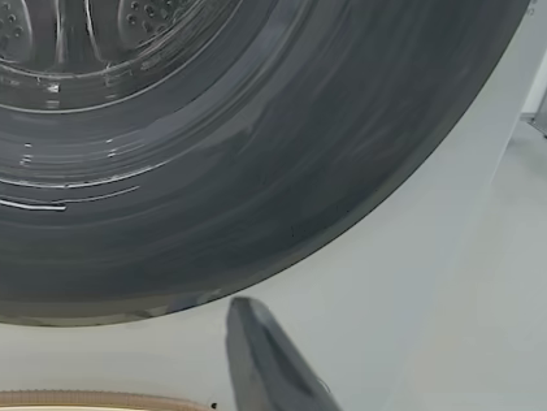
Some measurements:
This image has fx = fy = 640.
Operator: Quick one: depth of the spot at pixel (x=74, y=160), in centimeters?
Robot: About 40.2 centimeters
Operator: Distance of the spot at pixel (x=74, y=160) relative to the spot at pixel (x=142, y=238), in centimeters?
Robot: About 7.1 centimeters
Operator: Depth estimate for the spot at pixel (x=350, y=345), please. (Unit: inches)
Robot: About 21.0 inches
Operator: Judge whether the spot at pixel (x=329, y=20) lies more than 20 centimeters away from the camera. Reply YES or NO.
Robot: YES
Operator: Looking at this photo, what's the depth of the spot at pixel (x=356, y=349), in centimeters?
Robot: About 53.8 centimeters
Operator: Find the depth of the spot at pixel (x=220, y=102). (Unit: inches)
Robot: About 15.8 inches
